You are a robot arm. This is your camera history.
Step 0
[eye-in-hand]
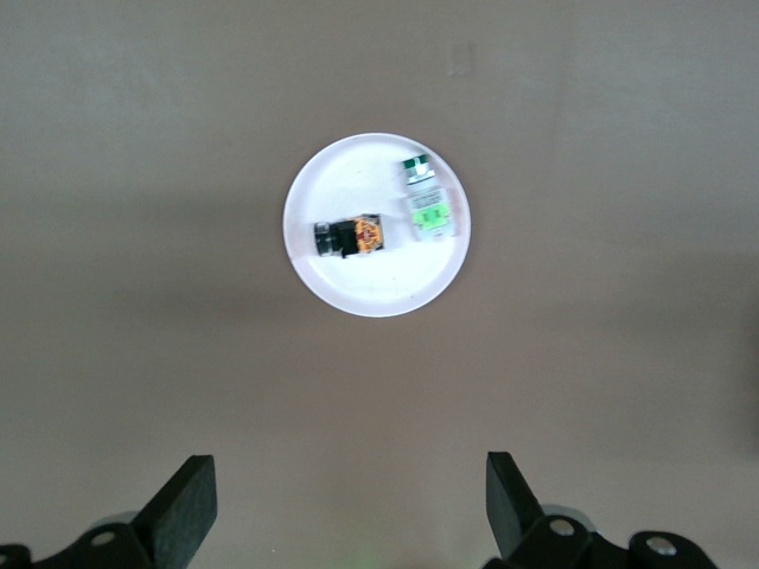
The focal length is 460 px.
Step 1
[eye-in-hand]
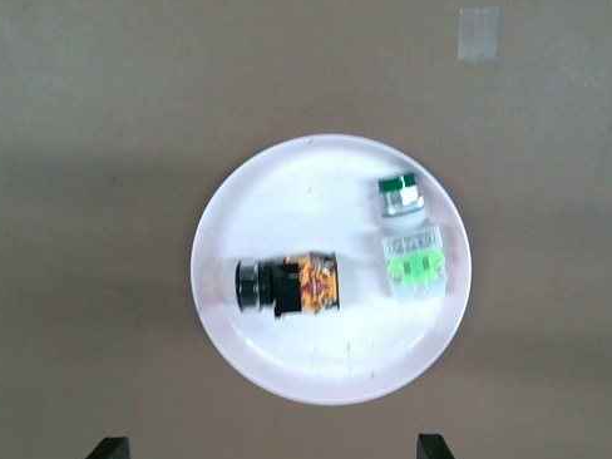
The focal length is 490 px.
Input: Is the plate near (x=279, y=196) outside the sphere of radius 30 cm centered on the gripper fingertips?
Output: no
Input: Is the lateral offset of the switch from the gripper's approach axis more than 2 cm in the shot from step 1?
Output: yes
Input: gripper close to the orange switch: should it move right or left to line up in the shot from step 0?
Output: left
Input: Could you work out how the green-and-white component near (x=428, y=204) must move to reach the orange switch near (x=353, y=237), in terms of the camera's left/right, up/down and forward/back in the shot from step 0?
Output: 7.3 cm left, then 3.0 cm down, then 1.2 cm forward
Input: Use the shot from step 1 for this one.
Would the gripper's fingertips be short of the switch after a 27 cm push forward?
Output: no
